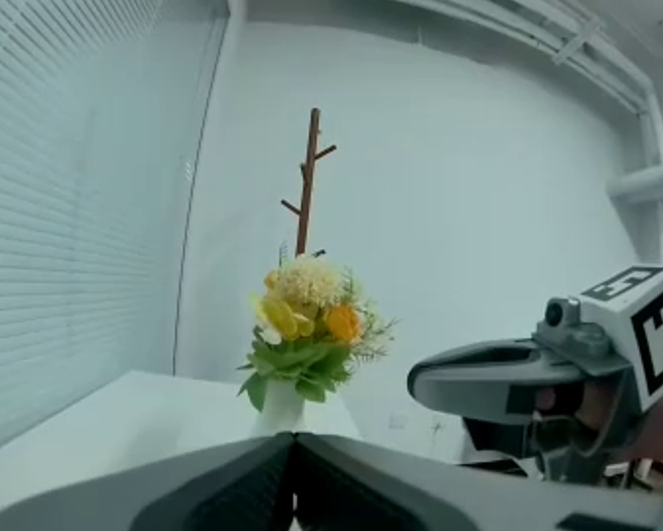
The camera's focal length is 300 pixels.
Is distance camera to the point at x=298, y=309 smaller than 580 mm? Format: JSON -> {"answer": true}
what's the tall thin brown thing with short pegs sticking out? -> It looks like a wooden coat rack or branch-style stand.
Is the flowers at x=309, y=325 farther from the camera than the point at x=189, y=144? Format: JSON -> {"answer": false}
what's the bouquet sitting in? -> a white vase
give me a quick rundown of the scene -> A vase of yellow, cream and orange flowers with green leaves stands on a white surface, with a brown branched stand rising behind it. Window blinds are on the left and a plain white wall is at the back. Gripper jaws show along the bottom edge, and another gripper-like device with a black and white marker is on the right.
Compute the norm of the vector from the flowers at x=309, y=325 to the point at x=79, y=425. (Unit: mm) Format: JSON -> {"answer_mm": 524}
